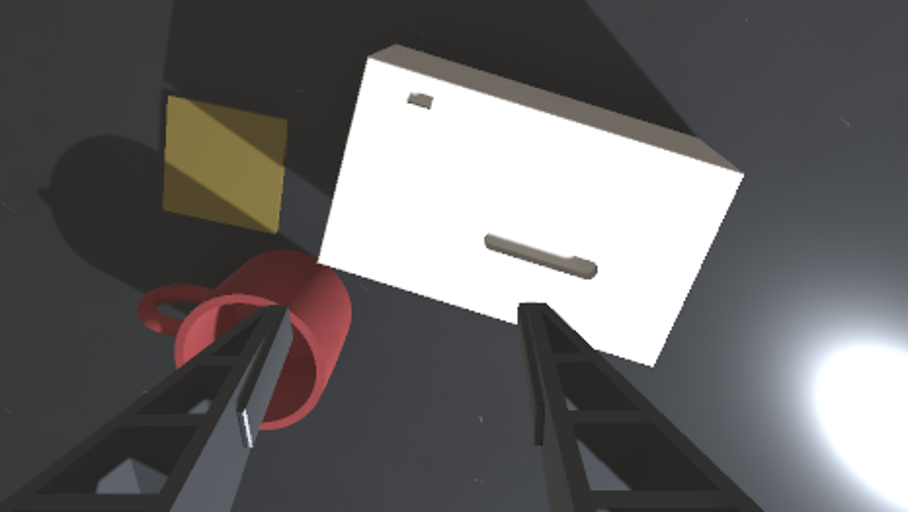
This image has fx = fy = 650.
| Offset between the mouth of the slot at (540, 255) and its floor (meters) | 0.007 meters |
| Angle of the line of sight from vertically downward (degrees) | 23° |
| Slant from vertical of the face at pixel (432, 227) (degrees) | 90° |
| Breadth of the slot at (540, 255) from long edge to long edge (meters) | 0.010 meters |
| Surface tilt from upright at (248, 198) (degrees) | 90° |
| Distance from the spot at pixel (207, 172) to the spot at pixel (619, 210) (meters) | 0.237 meters |
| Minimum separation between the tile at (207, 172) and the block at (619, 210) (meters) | 0.044 meters |
